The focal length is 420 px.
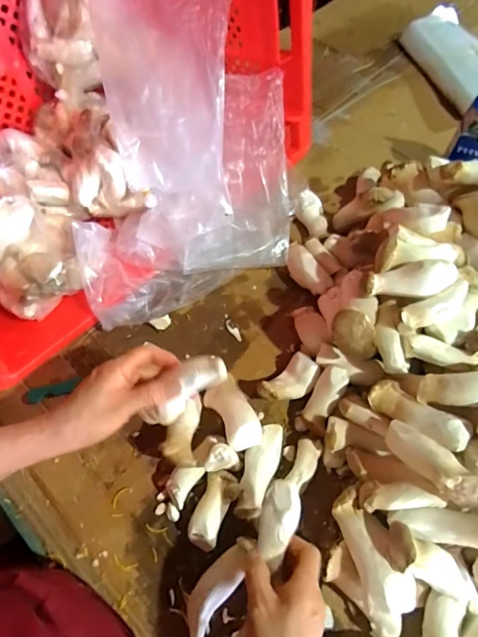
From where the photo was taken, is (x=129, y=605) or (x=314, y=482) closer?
(x=129, y=605)

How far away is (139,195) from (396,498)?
0.521m

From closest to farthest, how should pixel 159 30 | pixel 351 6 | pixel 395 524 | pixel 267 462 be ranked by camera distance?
pixel 395 524 → pixel 267 462 → pixel 159 30 → pixel 351 6

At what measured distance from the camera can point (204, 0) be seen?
1.812ft

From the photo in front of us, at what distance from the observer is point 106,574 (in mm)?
448

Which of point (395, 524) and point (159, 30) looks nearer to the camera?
point (395, 524)

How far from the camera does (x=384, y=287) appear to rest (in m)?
0.482

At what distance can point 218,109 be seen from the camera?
1.754 ft

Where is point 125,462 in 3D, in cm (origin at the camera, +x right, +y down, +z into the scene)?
(-13.6, 17.4, 50.7)

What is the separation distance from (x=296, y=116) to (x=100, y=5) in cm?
31.8

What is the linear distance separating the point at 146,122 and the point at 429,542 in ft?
1.931

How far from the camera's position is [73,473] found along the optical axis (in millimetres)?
500

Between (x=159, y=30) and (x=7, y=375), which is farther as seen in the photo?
(x=159, y=30)

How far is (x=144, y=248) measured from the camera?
619mm

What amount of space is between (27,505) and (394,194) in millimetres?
615

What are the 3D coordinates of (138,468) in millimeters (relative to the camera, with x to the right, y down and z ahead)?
(-120, 180, 503)

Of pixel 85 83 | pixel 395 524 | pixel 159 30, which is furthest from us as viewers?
pixel 85 83

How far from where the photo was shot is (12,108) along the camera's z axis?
67.4 cm

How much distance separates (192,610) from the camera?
1.350 feet

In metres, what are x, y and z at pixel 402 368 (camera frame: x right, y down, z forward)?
(0.185, 0.057, 0.476)

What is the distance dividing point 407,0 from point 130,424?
1199 millimetres

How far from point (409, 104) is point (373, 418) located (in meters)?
0.697

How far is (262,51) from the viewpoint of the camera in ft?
2.181
